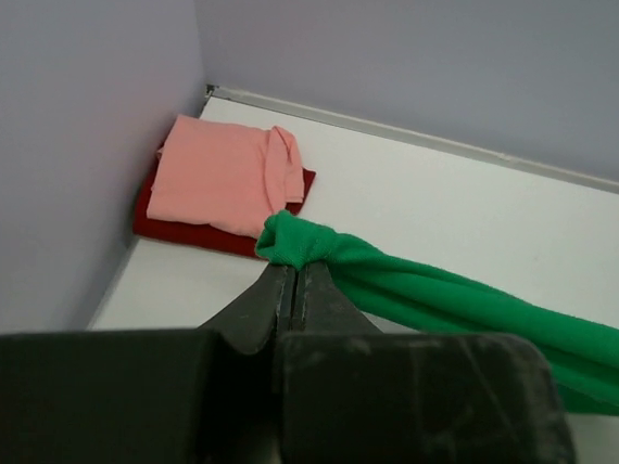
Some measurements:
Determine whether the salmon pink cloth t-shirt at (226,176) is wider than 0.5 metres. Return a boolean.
False
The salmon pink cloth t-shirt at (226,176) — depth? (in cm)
67.4 centimetres.
